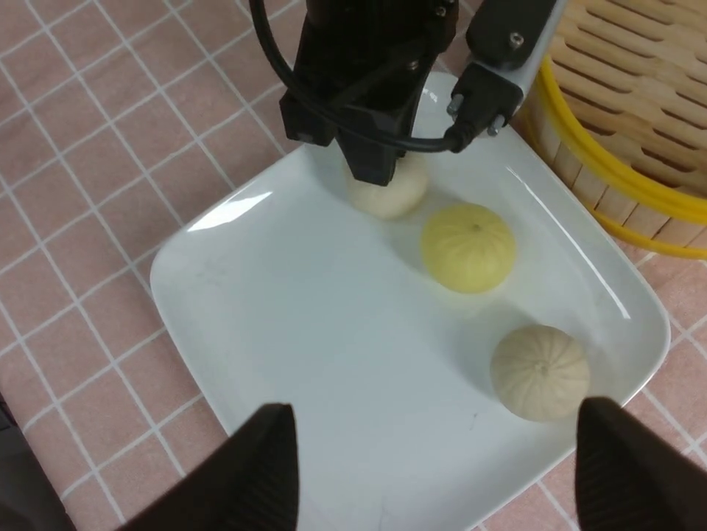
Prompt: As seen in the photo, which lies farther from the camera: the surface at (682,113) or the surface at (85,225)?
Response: surface at (85,225)

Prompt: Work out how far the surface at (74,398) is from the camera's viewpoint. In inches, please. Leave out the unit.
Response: 16.7

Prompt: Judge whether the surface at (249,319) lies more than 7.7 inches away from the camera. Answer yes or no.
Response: Yes

